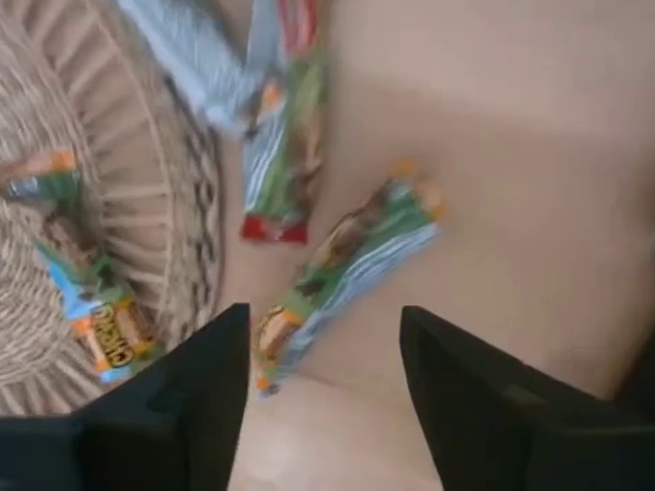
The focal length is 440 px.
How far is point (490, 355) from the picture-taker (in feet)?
0.26

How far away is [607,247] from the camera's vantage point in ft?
0.67

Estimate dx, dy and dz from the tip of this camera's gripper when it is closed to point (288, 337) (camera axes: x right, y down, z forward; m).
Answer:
(-0.020, 0.027, 0.107)

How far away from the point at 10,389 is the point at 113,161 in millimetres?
176

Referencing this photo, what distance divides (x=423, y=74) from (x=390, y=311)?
0.11 meters

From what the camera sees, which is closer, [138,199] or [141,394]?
[141,394]

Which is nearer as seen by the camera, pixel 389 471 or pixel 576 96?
pixel 576 96

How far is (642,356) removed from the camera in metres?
0.21

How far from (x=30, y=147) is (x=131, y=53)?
8.0 centimetres

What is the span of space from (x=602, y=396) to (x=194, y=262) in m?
0.21

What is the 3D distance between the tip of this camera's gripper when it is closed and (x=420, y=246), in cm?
11.5

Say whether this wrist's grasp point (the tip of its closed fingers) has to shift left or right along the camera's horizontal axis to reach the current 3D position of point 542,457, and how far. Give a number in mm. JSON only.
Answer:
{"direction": "right", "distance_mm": 27}

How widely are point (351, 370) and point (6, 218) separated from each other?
213mm

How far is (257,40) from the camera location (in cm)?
17.5

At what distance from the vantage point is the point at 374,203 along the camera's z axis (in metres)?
0.20

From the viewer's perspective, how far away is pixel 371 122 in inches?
7.96

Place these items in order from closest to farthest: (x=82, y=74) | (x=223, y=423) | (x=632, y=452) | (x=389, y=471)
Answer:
(x=632, y=452) → (x=223, y=423) → (x=82, y=74) → (x=389, y=471)

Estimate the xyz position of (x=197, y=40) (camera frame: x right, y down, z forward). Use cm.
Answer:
(-5.3, -8.3, 17.2)

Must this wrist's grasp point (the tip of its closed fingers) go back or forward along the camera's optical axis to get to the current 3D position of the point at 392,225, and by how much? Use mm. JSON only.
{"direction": "forward", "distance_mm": 83}

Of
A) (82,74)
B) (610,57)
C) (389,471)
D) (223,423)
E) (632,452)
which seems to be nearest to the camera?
(632,452)

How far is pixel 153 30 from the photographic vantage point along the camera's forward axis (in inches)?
6.97

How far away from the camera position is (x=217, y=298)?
234 millimetres

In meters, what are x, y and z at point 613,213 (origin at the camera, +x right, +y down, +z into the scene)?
(0.123, -0.014, 0.200)

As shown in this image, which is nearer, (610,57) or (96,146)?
(610,57)

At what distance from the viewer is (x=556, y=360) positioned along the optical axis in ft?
0.72

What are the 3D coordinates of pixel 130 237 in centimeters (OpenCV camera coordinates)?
(-10.6, -0.4, 22.7)

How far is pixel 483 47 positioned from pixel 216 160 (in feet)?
0.42
